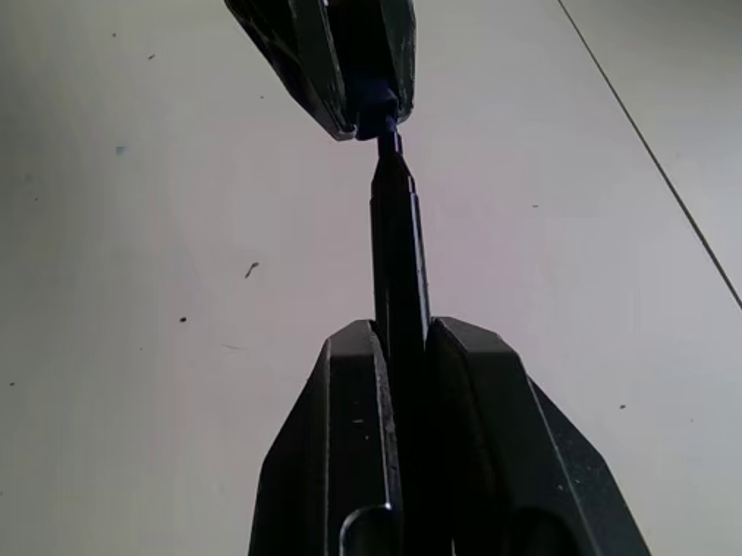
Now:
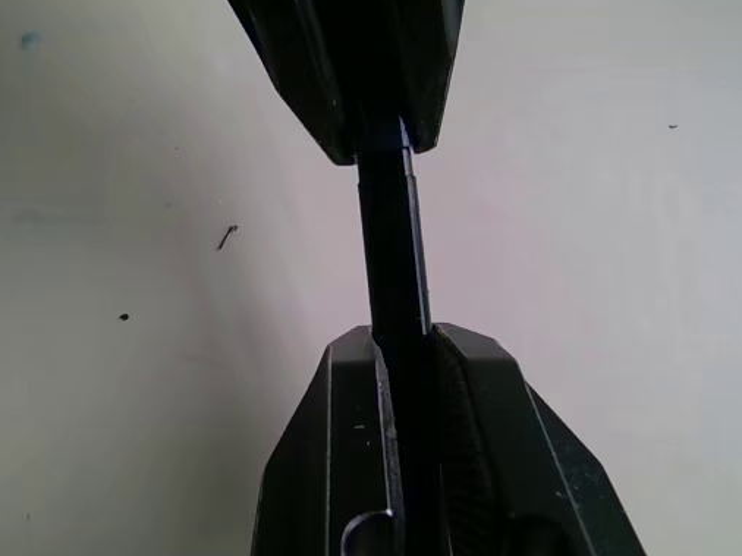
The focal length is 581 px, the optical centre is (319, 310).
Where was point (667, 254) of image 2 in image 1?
[534, 281]
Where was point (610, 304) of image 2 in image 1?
[498, 312]
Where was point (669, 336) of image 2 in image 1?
[540, 333]
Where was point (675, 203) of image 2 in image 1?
[536, 248]
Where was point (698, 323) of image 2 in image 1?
[559, 325]
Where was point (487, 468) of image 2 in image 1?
on the gripper
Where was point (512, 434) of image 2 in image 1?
on the gripper
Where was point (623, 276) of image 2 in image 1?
[505, 294]
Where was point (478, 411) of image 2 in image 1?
on the gripper
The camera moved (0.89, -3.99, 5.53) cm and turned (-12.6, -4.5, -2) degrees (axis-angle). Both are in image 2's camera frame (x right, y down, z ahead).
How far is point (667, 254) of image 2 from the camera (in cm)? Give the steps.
In image 1: (534, 281)
Lens distortion: small
With the camera's turn undone = (534, 281) rotated by (12.6, 4.5, 2) degrees = (600, 155)
Parallax in y = 155 - 254 = -99 px
Pixels from centre = 155 - 310 = -155 px
Depth = (focal length * move down - pixels from centre * move ahead) / parallax = (581 * (-3.99) - (-155) * 5.53) / (-99) = (-2318.19 - (-857.15)) / (-99) = -1461.04 / (-99) = 14.8 cm
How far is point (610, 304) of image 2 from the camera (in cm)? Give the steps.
In image 1: (498, 312)
Lens distortion: small
With the camera's turn undone = (498, 312) rotated by (12.6, 4.5, 2) degrees = (556, 188)
Parallax in y = 188 - 304 = -116 px
Pixels from centre = 188 - 310 = -122 px
Depth = (focal length * move down - pixels from centre * move ahead) / parallax = (581 * (-3.99) - (-122) * 5.53) / (-116) = (-2318.19 - (-674.66)) / (-116) = -1643.53 / (-116) = 14.2 cm
